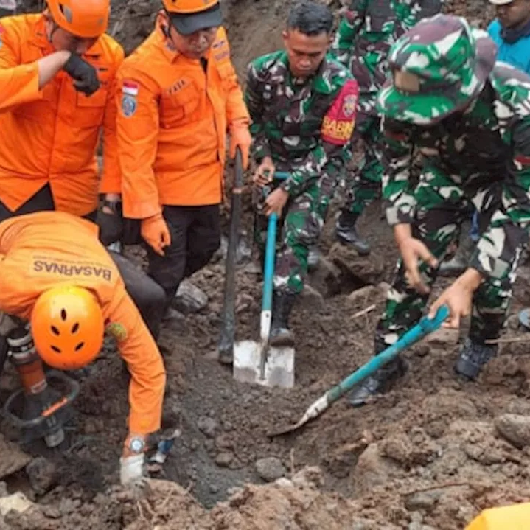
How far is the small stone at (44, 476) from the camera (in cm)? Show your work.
Edges: (34, 458), (49, 490)
True size ≈ 16.3 cm
Size in pixels = √((49 − 34)² + (490 − 458)²) = 35 px
Focal length ≈ 830 px
Depth = focal length × true size / size in pixels = 830 × 16.3 / 35 = 386.5 cm
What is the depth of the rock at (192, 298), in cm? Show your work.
Edges: (178, 286), (207, 305)
True size ≈ 22.5 cm
Size in pixels = √((207 − 178)² + (305 − 286)²) = 35 px
Depth = focal length × true size / size in pixels = 830 × 22.5 / 35 = 533.6 cm
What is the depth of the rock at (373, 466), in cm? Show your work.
Edges: (355, 495), (392, 459)
True size ≈ 19.8 cm
Size in pixels = √((392 − 355)² + (495 − 459)²) = 52 px
Depth = focal length × true size / size in pixels = 830 × 19.8 / 52 = 316.0 cm
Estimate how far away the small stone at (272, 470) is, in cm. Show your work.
Edges: (254, 469), (286, 469)
True size ≈ 14.9 cm
Size in pixels = 286 − 254 = 32 px
Depth = focal length × true size / size in pixels = 830 × 14.9 / 32 = 386.5 cm
